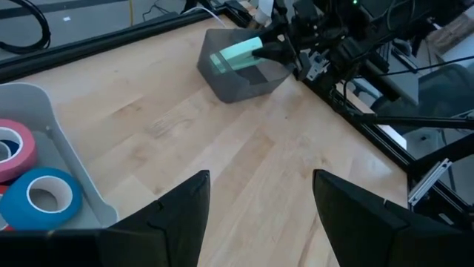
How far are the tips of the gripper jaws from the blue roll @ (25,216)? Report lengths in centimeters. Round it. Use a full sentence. The straight-line distance between the gripper tips and the blue roll @ (25,216) is 24 centimeters.
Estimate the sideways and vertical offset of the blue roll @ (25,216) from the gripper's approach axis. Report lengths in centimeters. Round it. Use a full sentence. To center the blue roll @ (25,216) on the tool axis, the gripper moves 21 centimeters to the left and 9 centimeters down.
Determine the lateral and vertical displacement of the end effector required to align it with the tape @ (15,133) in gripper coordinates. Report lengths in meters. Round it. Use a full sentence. The alignment correction needed for the tape @ (15,133) in the end effector's frame is 0.24 meters to the left and 0.03 meters down.
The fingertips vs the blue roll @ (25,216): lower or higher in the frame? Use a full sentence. The fingertips are higher in the frame.
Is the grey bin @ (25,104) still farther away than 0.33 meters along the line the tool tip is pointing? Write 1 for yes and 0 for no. 0
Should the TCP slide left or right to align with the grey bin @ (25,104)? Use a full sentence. With the gripper as reference, the grey bin @ (25,104) sits to the left.
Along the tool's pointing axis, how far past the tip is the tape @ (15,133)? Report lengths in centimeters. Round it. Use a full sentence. Ignoring sideways offset, the tape @ (15,133) is ahead of the fingertips along the approach axis by 14 centimeters.
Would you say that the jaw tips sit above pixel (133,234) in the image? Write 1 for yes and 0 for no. 1.
